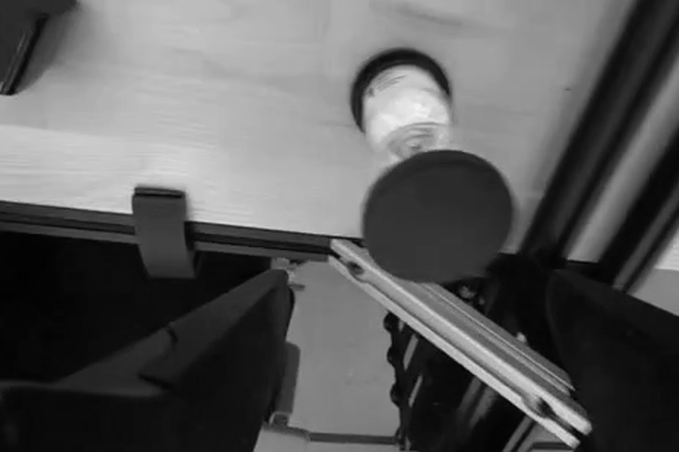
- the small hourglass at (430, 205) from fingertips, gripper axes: 0.7 centimetres to the right, then 0.5 centimetres up, then 4.1 centimetres forward
